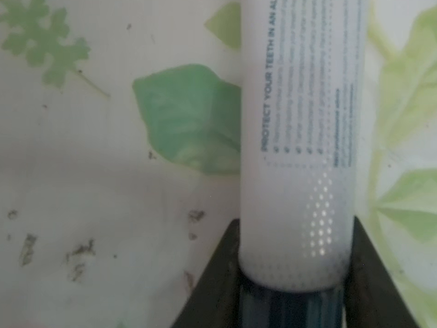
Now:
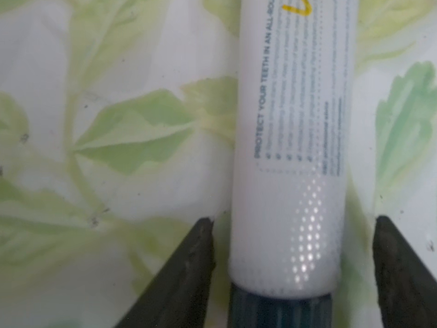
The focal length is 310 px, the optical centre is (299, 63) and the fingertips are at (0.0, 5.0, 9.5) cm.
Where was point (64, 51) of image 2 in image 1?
[372, 104]
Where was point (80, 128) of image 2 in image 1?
[383, 186]
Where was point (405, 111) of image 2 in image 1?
out of view
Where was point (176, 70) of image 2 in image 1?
out of view
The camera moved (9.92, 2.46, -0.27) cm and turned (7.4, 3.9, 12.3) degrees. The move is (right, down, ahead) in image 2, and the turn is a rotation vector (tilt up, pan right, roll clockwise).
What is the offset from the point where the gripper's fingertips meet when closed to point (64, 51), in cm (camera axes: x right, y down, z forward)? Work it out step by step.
In image 1: (372, 104)
Lens distortion: small
Without the rotation = (372, 104) rotated by (-7.4, -3.9, -12.3) degrees = (363, 130)
Shift in x = 363 − 64 = 299 px
Pixels from centre = 363 − 299 = 64 px
Depth = (focal length × move right − pixels from centre × move ahead) ÷ shift = (310 × 9.92 − 64 × (-0.27)) ÷ 299 = (3075.2 − (-17.28)) ÷ 299 = 3092.48 ÷ 299 = 10.3 cm
Right of the camera = (x − centre x) × depth ÷ focal length = (64 − 299) × 10.3 ÷ 310 = -7.8 cm
Down from the camera = (y − centre y) × depth ÷ focal length = (51 − 63) × 10.3 ÷ 310 = -0.4 cm
From the fingertips = (right, down, depth) − fingertips = (-7.8, -0.4, 10.3) − (0.0, 5.0, 9.5) = (-7.8, -5.4, 0.8) cm
Between the fingers? no
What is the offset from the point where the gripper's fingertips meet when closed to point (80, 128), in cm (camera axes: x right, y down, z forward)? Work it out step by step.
In image 1: (383, 186)
Lens distortion: small
Without the rotation = (383, 186) rotated by (-7.4, -3.9, -12.3) degrees = (394, 212)
Shift in x = 394 − 80 = 314 px
Pixels from centre = 394 − 299 = 95 px
Depth = (focal length × move right − pixels from centre × move ahead) ÷ shift = (310 × 9.92 − 95 × (-0.27)) ÷ 314 = (3075.2 − (-25.65)) ÷ 314 = 3100.85 ÷ 314 = 9.9 cm
Right of the camera ≈ -7.0 cm
Down from the camera ≈ 1.9 cm
From the fingertips = (right, down, depth) − fingertips = (-7.0, 1.9, 9.9) − (0.0, 5.0, 9.5) = (-7.0, -3.1, 0.4) cm
Between the fingers? no
